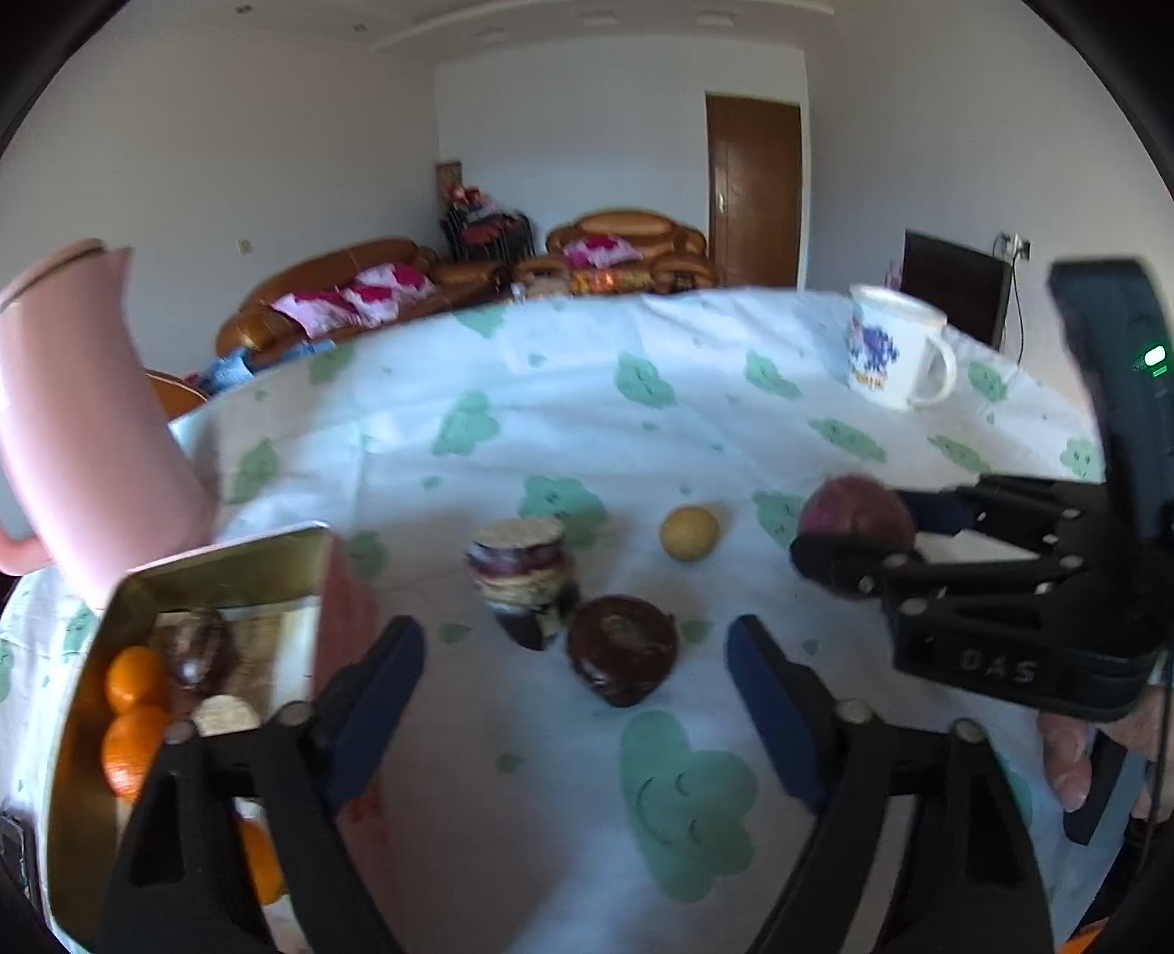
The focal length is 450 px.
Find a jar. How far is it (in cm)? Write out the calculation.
Location: (522, 580)
Opposite edges: (481, 595), (574, 571)
Size in pixels = sqrt((574 - 481)^2 + (595 - 571)^2) = 96 px
Real size ≈ 3.8 cm
Distance = focal length * real size / size in pixels = 450 * 3.8 / 96 = 17.8 cm
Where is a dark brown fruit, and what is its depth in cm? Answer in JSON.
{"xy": [623, 649], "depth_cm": 14.4}
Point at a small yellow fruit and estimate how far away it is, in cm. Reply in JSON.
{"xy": [690, 533], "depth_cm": 19.6}
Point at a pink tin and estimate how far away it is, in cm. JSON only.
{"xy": [220, 565], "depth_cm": 16.6}
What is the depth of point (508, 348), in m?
0.347
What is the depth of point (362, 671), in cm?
8.1
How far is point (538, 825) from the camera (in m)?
0.115
